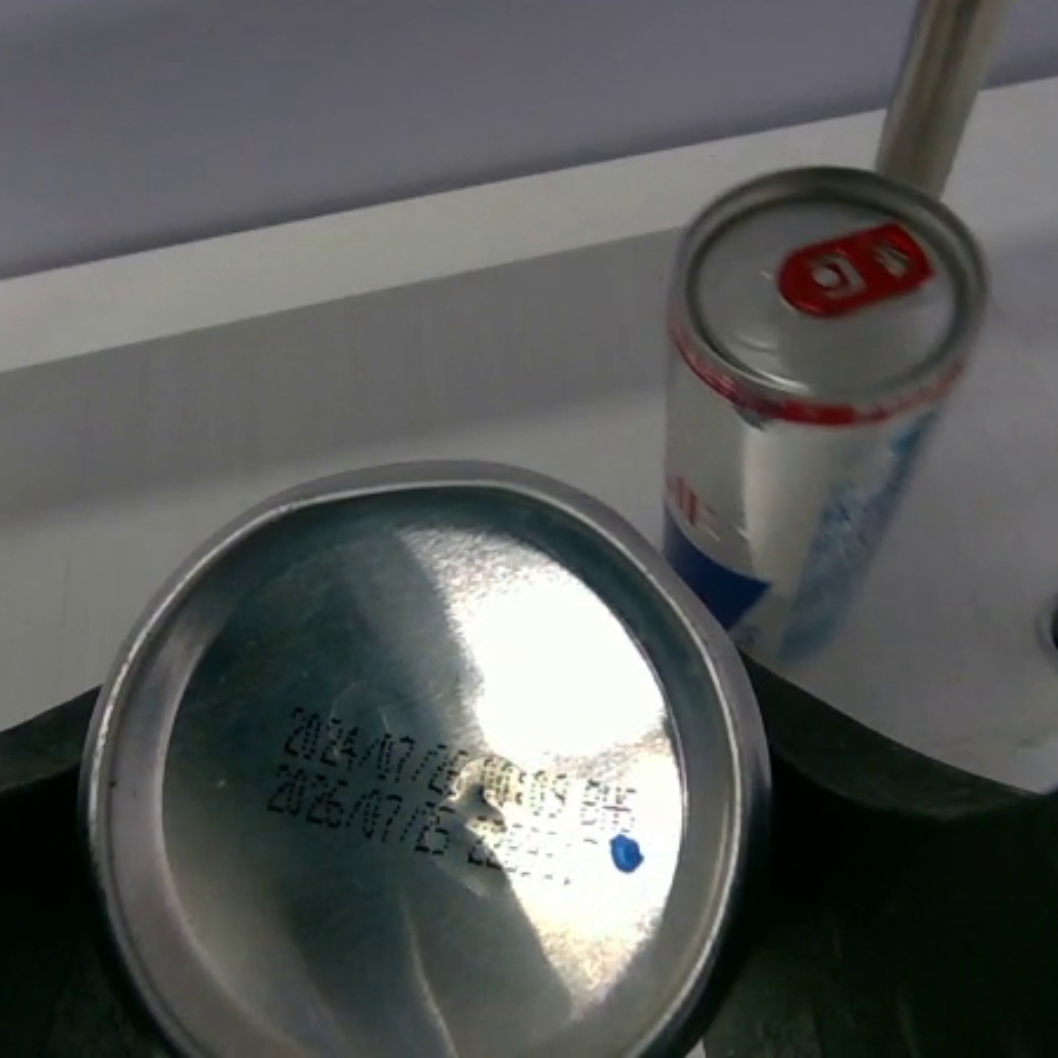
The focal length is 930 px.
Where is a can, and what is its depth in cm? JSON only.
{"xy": [826, 304], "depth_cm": 15.3}
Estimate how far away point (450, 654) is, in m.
0.09
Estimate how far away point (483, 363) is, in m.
0.32
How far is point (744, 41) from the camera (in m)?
0.41
